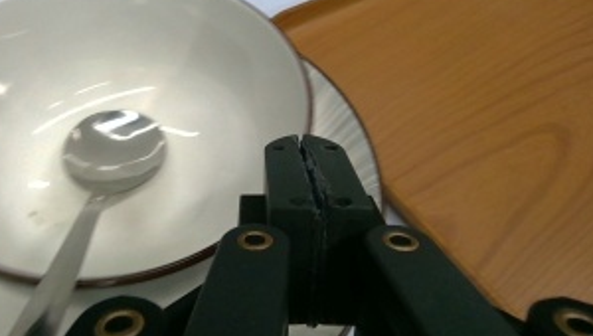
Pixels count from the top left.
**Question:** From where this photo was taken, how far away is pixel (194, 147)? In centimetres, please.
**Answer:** 18.2 cm.

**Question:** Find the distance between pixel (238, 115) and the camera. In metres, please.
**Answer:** 0.166 m.

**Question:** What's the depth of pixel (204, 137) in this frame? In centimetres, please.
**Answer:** 18.0 cm.

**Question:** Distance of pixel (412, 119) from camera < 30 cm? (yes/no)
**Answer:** Yes.

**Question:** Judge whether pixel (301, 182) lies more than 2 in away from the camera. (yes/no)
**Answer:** Yes.

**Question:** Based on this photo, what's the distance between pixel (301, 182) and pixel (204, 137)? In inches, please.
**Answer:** 3.9 in.

